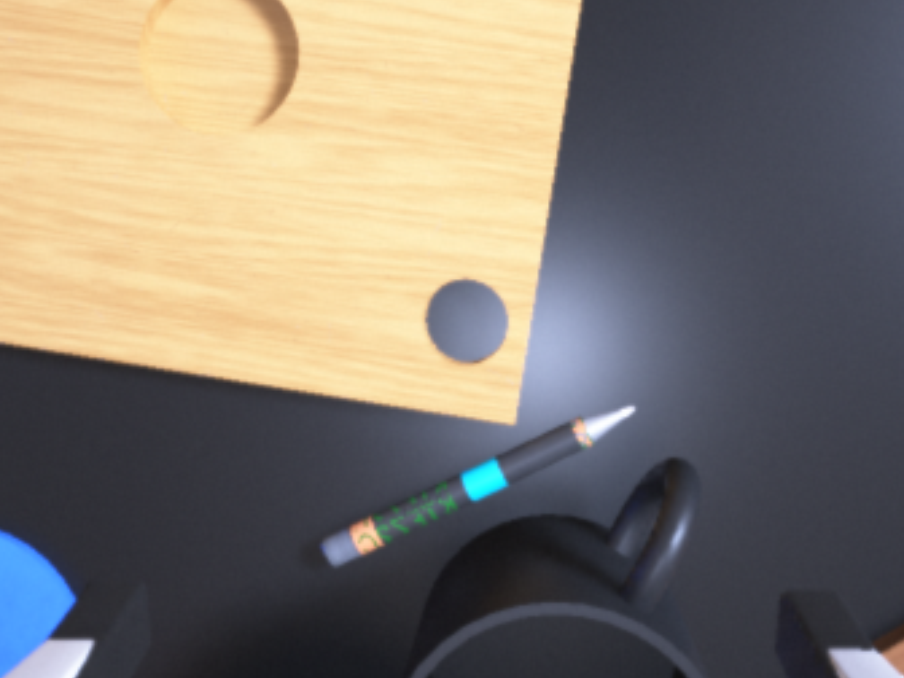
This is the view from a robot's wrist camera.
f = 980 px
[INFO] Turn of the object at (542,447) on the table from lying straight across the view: 26 degrees
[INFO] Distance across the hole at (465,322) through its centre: 2.8 centimetres
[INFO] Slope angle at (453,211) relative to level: 0 degrees
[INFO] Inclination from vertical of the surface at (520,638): 90 degrees
